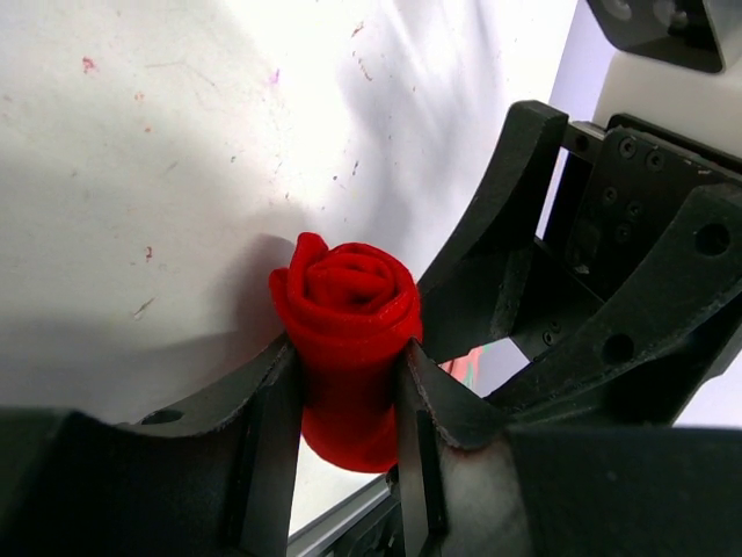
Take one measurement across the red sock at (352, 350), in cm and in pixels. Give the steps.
Real size ≈ 3.4 cm
Opposite edges: (303, 362), (420, 334)
Size in pixels = √((420 - 303)² + (362 - 334)²) = 120 px
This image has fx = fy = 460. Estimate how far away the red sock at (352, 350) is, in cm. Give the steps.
Depth = focal length · real size / size in pixels = 460 · 3.4 / 120 = 13.0 cm
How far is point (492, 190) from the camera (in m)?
0.162
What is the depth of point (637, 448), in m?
0.033
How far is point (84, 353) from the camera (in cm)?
10.3
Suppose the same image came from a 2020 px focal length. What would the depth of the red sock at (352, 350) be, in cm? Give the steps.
Depth = focal length · real size / size in pixels = 2020 · 3.4 / 120 = 57.2 cm
